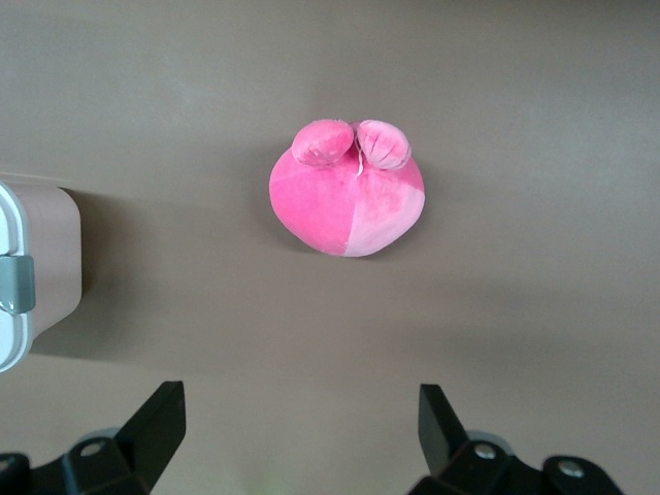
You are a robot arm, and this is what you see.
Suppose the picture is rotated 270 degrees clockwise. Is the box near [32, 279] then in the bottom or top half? bottom
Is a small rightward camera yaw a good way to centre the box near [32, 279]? no
